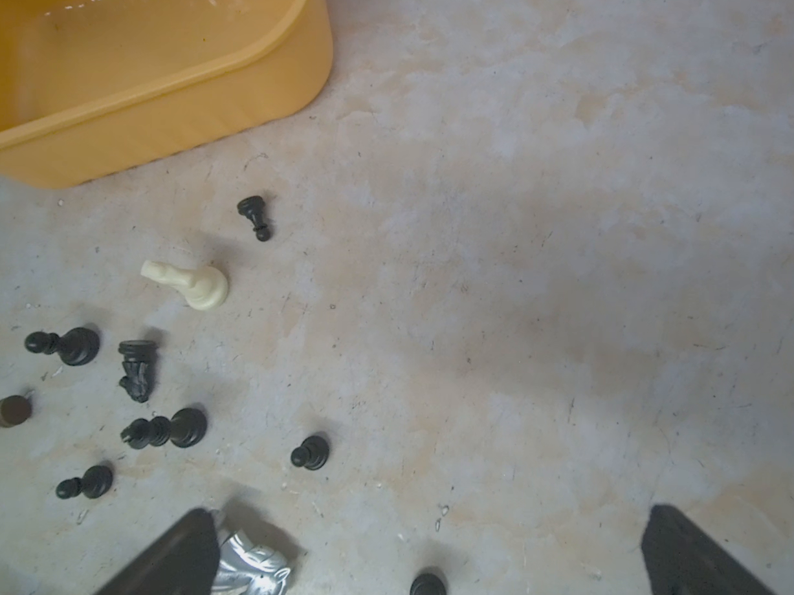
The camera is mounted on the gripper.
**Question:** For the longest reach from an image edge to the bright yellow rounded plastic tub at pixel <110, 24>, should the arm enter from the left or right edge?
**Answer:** right

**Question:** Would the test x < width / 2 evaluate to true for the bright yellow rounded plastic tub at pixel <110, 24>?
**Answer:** yes

